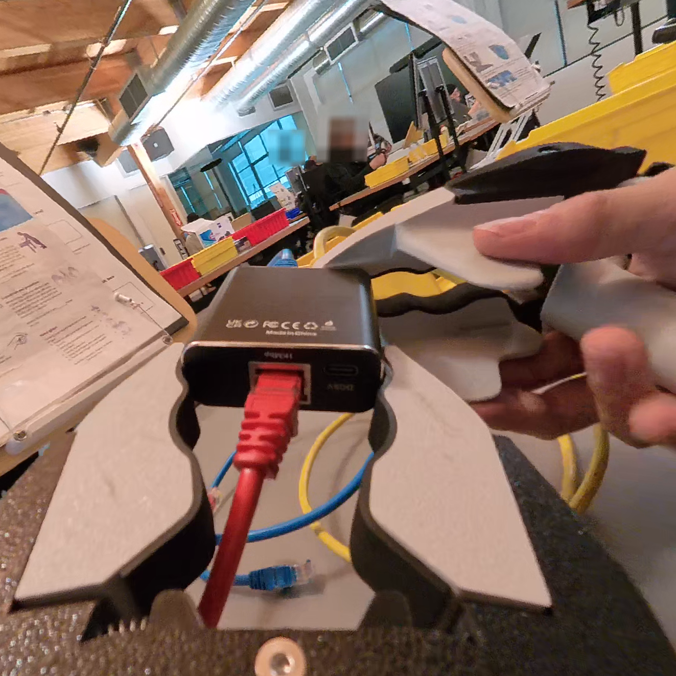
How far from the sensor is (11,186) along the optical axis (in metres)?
0.51

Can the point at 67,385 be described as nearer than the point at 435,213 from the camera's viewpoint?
No

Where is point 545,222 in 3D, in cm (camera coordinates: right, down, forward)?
(5.8, -3.2, 13.4)

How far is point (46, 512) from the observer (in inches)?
2.45

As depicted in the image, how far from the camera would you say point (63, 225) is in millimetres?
516

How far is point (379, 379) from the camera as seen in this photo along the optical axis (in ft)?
0.36

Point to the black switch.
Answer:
(289,317)

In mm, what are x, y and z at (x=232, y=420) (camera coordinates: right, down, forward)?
(-126, 99, 456)

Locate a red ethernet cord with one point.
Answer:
(266, 428)

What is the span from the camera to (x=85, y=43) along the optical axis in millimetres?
4144

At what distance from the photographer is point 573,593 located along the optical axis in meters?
0.06

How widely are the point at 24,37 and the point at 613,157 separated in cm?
532.2

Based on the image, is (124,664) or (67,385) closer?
(124,664)

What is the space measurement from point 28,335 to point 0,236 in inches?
5.55

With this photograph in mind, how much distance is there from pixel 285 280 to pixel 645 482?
0.20m

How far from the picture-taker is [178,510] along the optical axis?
0.07m

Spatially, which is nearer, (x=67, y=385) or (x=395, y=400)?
(x=395, y=400)

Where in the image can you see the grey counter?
[669, 556]

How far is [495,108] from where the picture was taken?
1116 mm

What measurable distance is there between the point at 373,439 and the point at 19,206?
1.967 feet
